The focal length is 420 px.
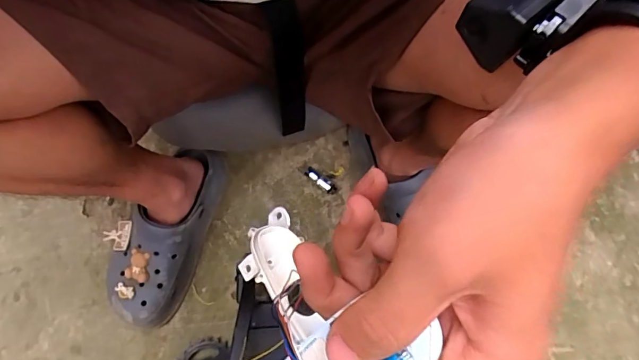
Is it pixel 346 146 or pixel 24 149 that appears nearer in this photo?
pixel 24 149

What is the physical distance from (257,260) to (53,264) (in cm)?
48.0

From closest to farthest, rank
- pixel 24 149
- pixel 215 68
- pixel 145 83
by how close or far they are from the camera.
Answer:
pixel 24 149, pixel 145 83, pixel 215 68

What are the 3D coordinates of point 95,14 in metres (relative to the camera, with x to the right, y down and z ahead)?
(-0.174, -0.129, 0.326)

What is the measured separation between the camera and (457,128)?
0.35 meters

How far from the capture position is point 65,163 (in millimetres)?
367

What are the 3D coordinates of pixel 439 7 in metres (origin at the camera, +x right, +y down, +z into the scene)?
(0.089, -0.128, 0.312)

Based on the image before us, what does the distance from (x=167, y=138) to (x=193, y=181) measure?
0.233ft

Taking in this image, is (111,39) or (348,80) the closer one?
(111,39)

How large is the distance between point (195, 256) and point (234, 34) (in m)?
0.34

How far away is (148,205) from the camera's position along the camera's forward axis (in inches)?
20.67

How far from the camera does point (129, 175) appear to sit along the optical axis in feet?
1.52

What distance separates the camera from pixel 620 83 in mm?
144

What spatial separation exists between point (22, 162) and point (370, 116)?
0.995ft

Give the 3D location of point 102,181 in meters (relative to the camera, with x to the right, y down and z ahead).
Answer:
(-0.222, 0.001, 0.429)

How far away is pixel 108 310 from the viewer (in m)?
0.62

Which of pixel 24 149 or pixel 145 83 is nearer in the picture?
pixel 24 149

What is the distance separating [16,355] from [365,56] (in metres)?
0.63

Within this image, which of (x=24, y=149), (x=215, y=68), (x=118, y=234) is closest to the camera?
(x=24, y=149)

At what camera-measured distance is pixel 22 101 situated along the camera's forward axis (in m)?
0.30

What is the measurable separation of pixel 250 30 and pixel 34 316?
52.6 cm

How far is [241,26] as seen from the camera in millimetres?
428

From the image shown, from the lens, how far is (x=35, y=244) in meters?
0.64
